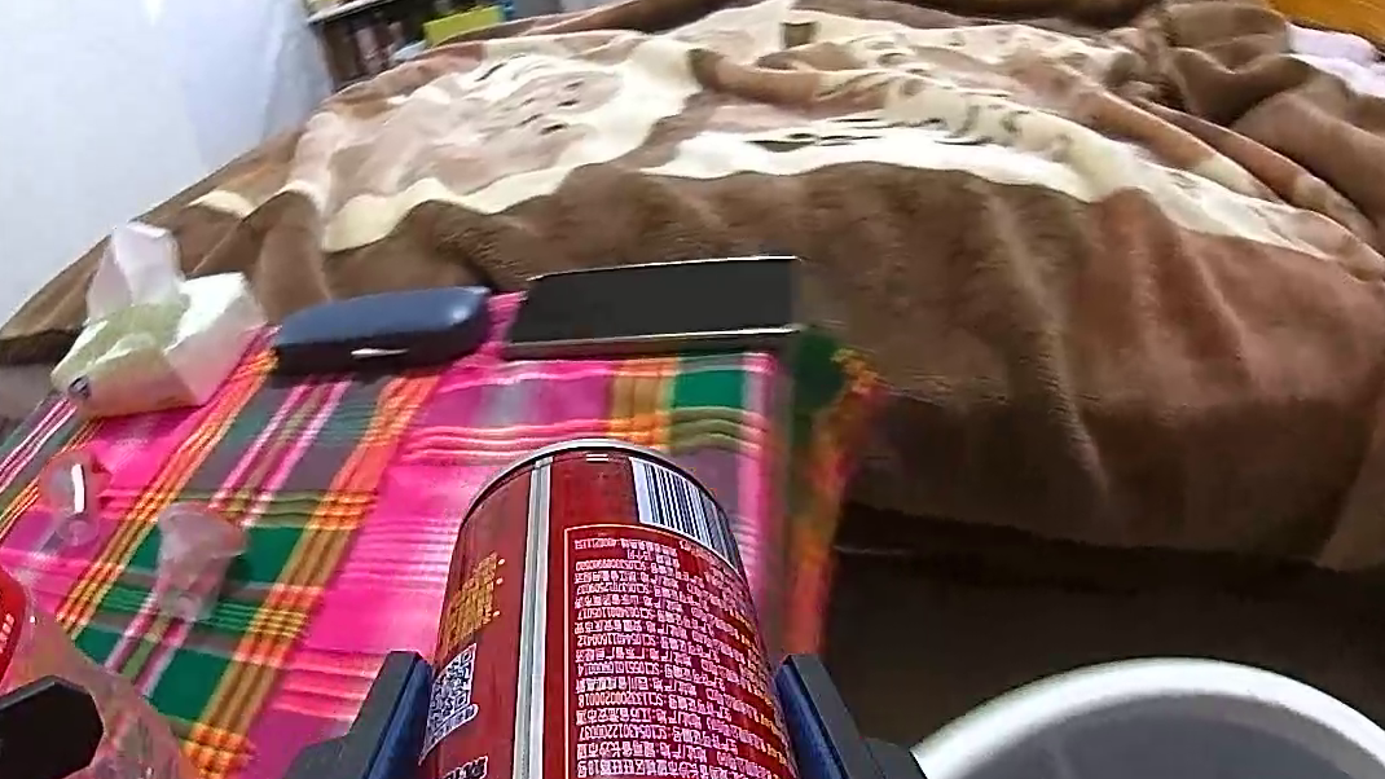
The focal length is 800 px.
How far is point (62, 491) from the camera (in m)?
0.383
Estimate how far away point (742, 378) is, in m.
0.361
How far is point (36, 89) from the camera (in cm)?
125.9
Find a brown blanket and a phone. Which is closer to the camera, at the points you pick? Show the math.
Brown blanket: at (1156, 286), depth ≈ 46.7 cm
Phone: at (667, 304), depth ≈ 41.1 cm
Depths: 41.1 < 46.7
Closer to the camera: phone
